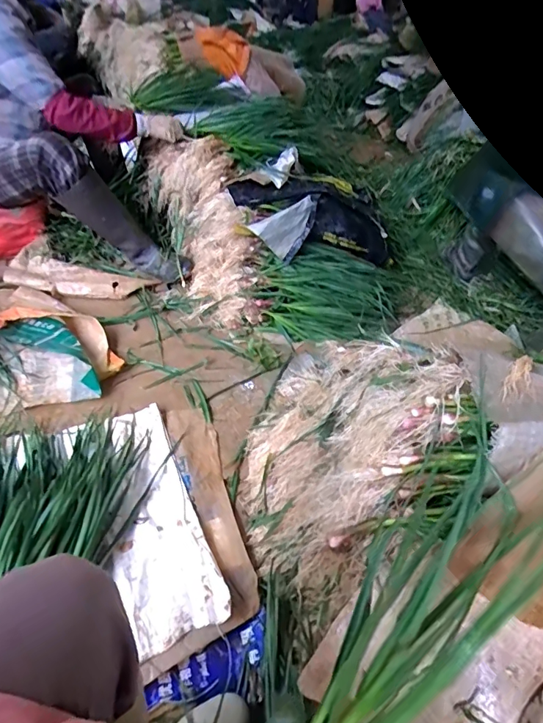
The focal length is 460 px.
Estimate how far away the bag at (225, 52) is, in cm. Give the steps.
Opposite edges: (195, 28), (247, 71)
Physical span ≈ 23.2 cm
Span in the image = sqrt((247 - 195)^2 + (71 - 28)^2) = 67 px
Depth = focal length * physical span / span in the image = 460 * 23.2 / 67 = 159.3 cm
